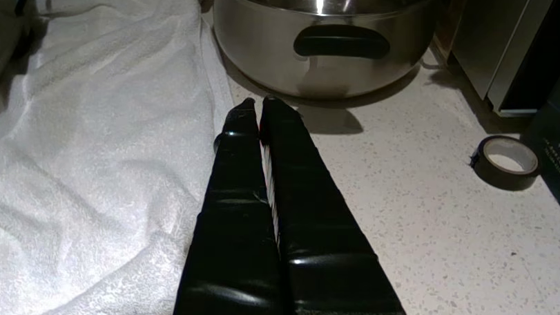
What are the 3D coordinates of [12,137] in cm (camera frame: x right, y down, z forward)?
(-25.6, -1.9, 39.9)

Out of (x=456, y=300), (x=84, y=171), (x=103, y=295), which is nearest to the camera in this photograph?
(x=103, y=295)

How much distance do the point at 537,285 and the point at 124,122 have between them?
37.1 centimetres

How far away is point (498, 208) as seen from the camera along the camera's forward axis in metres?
0.40

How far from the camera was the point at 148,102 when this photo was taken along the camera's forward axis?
17.77 inches

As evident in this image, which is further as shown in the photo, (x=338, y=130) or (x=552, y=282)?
(x=338, y=130)

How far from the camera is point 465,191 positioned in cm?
40.5

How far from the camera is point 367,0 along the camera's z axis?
55.4 centimetres

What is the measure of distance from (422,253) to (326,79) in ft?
0.57

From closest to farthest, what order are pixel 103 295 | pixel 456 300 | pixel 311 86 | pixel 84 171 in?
1. pixel 103 295
2. pixel 456 300
3. pixel 84 171
4. pixel 311 86

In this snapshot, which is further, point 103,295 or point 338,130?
point 338,130

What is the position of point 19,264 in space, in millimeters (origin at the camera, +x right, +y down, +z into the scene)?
(-196, 81, 321)

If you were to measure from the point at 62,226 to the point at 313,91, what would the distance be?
0.26 m

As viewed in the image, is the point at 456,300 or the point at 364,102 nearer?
the point at 456,300

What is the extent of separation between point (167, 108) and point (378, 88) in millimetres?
215

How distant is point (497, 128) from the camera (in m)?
0.46

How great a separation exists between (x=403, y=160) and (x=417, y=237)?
8.0cm

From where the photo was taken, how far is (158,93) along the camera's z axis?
18.21 inches

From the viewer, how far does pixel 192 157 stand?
0.40 m

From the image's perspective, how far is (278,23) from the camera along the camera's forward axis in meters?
0.40

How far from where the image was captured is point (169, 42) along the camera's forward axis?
1.715ft

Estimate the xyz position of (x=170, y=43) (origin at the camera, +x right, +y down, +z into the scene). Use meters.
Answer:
(-0.133, -0.138, 0.521)

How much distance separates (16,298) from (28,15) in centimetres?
33.9
